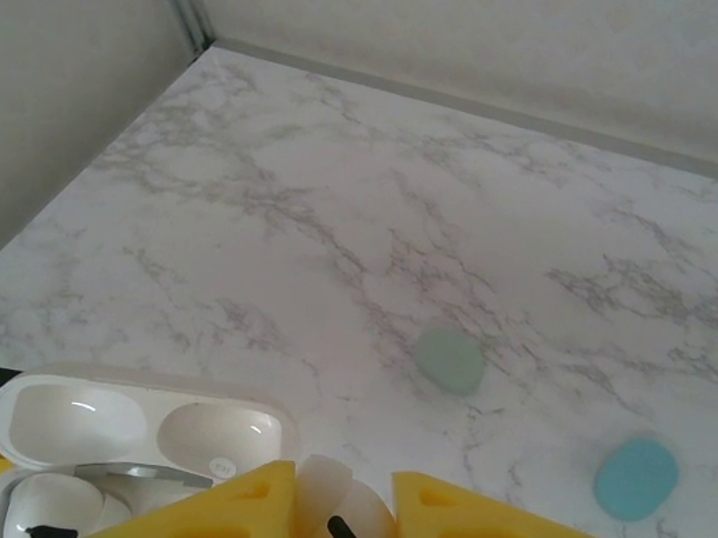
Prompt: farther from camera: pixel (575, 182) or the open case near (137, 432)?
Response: Pixel (575, 182) is further away.

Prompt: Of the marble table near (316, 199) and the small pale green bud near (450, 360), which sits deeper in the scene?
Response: I'd go with the marble table.

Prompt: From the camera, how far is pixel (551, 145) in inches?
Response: I'd estimate 23.0 in.

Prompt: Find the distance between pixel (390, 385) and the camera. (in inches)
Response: I'd estimate 18.1 in.

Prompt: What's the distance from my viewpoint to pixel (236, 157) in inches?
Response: It's 25.3 in away.

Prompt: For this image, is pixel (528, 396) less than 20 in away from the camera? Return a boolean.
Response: true

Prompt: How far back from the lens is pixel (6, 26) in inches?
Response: About 23.4 in.

